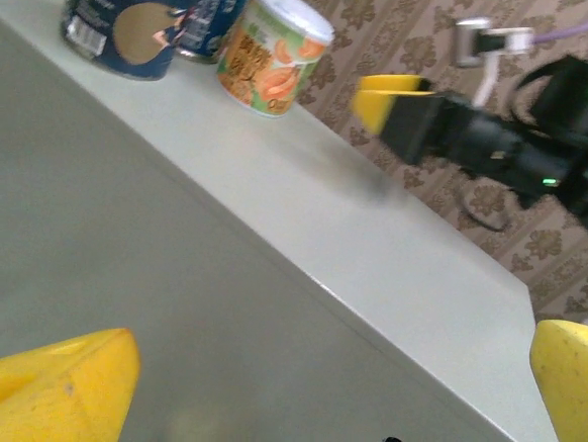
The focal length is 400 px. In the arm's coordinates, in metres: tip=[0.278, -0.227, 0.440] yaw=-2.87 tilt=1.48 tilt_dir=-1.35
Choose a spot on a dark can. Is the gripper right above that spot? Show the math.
Dark can: pixel (126, 11)
Spot straight below the gripper: below the picture
Offset right in the picture ≈ -0.136 m
Offset up in the picture ≈ 0.206 m
Picture right, in the arm's axes = (cos(yaw), sin(yaw)) = (cos(-2.87), sin(-2.87)) = (-0.963, -0.268)
Picture up, in the arm's axes = (-sin(yaw), cos(yaw)) = (0.268, -0.963)
Move = offset right × picture right + offset up × picture up = -0.136 × (-0.963, -0.268) + 0.206 × (0.268, -0.963) = (0.186, -0.162) m
Goal = tip + move = (0.278, -0.227) + (0.186, -0.162) = (0.464, -0.389) m
Length of the move = √(0.186² + (-0.162)²) = 0.247 m
Lined up (within 0.02 m)? 0.247 ≥ 0.02, so no
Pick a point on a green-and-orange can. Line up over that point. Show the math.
Green-and-orange can: pixel (279, 39)
Spot straight below the gripper: below the picture
Offset right in the picture ≈ -0.046 m
Offset up in the picture ≈ 0.263 m
Picture right, in the arm's axes = (cos(yaw), sin(yaw)) = (cos(-2.87), sin(-2.87)) = (-0.963, -0.268)
Picture up, in the arm's axes = (-sin(yaw), cos(yaw)) = (0.268, -0.963)
Move = offset right × picture right + offset up × picture up = -0.046 × (-0.963, -0.268) + 0.263 × (0.268, -0.963) = (0.115, -0.241) m
Goal = tip + move = (0.278, -0.227) + (0.115, -0.241) = (0.393, -0.468) m
Length of the move = √(0.115² + (-0.241)²) = 0.267 m
Lined up before moving (within 0.02 m)? 0.267 ≥ 0.02, so no
